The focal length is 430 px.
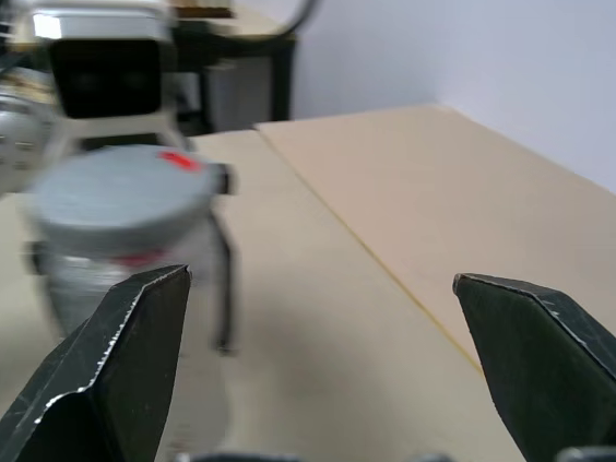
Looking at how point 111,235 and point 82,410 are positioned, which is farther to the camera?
point 111,235

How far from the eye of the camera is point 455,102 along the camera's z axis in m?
0.858

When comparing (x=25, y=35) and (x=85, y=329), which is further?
(x=25, y=35)

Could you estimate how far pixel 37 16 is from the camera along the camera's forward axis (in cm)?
13.4

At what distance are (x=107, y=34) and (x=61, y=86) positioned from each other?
0.082 ft

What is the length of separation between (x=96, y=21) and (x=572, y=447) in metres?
0.167

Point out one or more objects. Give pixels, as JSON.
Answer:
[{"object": "jar", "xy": [119, 255]}]

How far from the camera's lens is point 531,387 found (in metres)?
0.075

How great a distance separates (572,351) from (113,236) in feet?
0.328

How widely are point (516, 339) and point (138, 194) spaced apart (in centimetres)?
10.0

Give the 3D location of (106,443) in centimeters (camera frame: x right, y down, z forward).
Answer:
(-2.8, 3.0, 5.9)

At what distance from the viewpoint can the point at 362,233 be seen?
49.4 centimetres

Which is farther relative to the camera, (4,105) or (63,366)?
(4,105)

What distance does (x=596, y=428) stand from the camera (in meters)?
0.061

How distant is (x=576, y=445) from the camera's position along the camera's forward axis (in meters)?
0.065

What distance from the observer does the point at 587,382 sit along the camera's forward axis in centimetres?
6.3

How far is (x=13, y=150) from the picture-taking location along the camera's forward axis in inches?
8.92

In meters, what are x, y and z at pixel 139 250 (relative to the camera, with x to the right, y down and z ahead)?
(-0.045, 0.005, 0.114)
